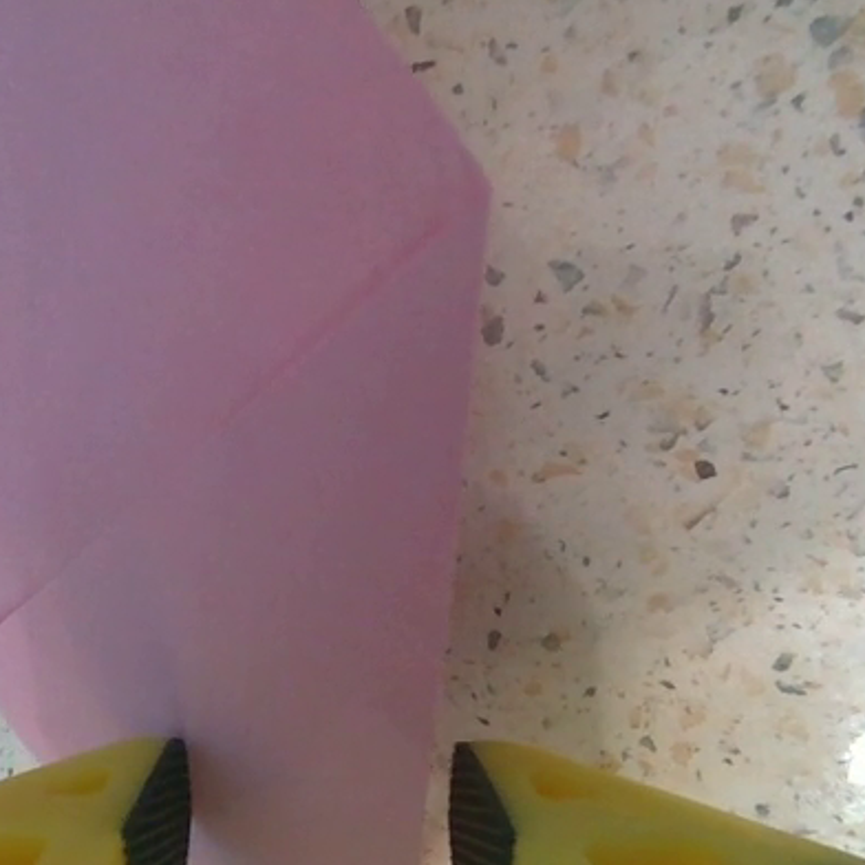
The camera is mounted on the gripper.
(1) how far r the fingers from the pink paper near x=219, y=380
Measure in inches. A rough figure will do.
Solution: Around 2 inches, I'd say.
